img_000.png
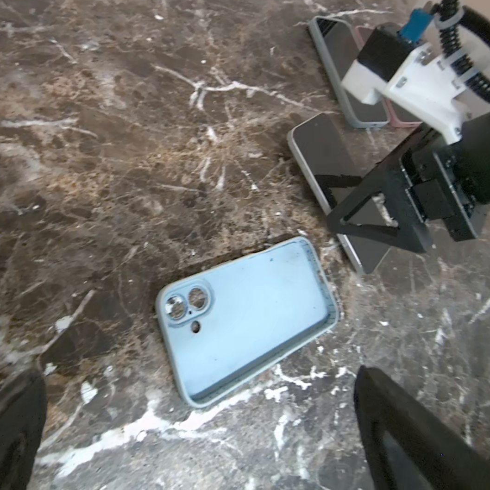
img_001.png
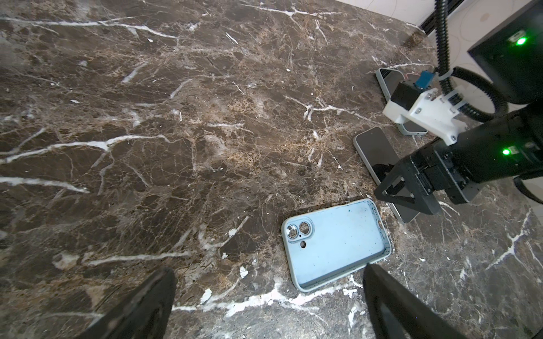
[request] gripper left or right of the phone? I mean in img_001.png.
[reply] Left.
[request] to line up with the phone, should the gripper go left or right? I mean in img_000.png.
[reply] Right.
